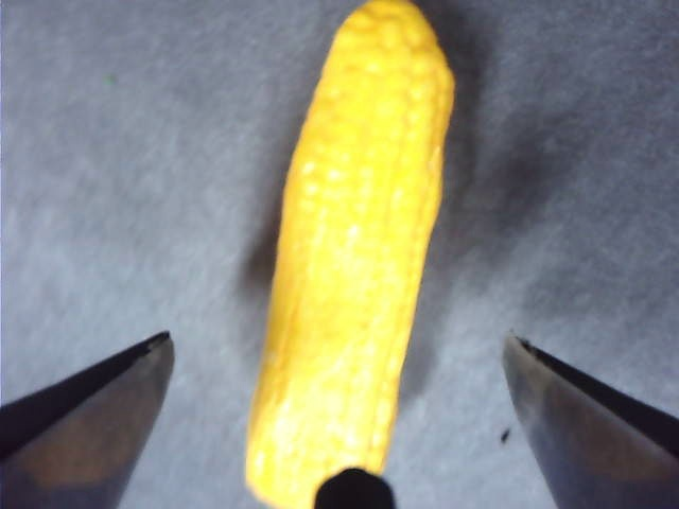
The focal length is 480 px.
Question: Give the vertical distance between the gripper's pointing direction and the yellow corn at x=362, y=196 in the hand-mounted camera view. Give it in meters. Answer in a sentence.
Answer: It's 0.045 metres up.

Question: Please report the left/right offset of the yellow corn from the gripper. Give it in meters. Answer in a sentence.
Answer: It comes to 0.003 metres to the right.

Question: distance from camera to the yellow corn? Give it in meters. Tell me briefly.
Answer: Around 0.110 metres.

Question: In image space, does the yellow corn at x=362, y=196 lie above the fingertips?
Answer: Yes.

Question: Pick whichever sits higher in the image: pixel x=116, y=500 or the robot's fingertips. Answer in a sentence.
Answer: In the image, the robot's fingertips appear higher than pixel x=116, y=500.

